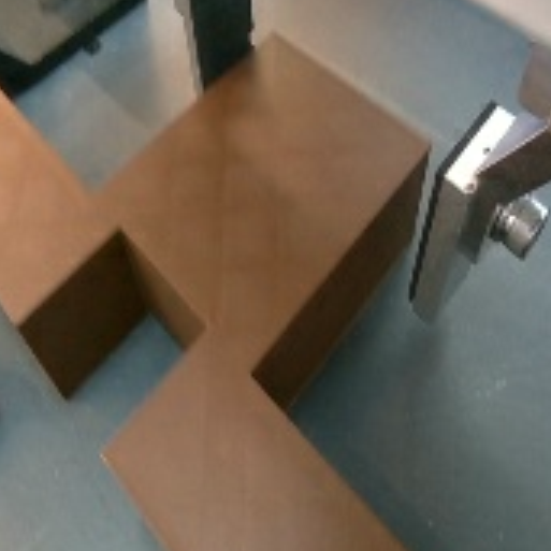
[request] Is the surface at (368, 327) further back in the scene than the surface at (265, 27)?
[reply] No
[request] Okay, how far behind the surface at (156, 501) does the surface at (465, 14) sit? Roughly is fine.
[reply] 0.11 m
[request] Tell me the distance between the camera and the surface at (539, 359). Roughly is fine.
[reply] 0.14 m
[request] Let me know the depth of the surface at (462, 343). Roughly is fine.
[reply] 0.14 m
